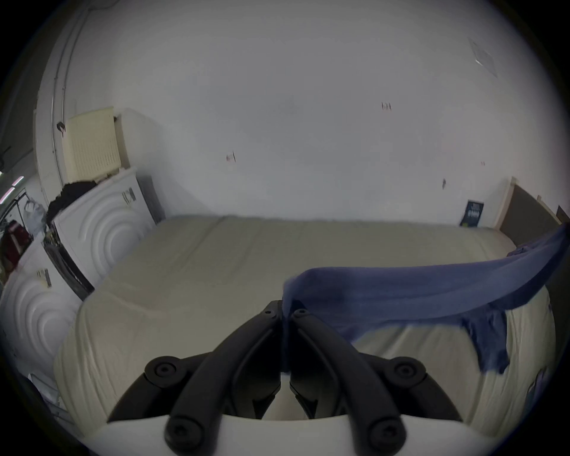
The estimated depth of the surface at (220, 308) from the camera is 13.8 in.
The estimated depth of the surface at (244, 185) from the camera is 30.0 in.
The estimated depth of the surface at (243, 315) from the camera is 13.1 in.
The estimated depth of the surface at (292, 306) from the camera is 4.0 in.
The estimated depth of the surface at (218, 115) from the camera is 23.2 in.
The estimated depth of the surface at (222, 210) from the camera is 34.0 in.
